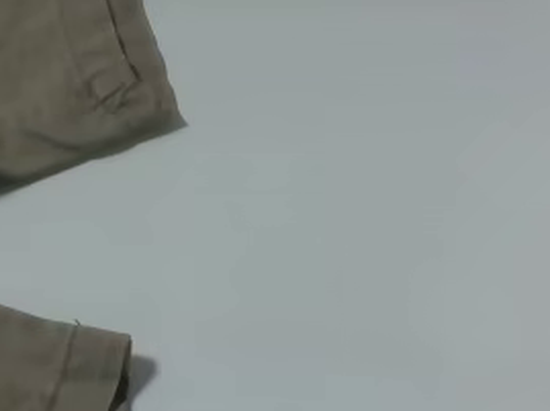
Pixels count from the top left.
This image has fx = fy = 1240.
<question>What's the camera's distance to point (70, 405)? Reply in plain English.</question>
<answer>40.3 cm, roughly.</answer>
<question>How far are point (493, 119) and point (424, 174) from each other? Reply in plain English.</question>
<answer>4.4 cm</answer>
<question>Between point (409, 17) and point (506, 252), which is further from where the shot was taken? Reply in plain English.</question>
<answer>Looks like point (409, 17).</answer>
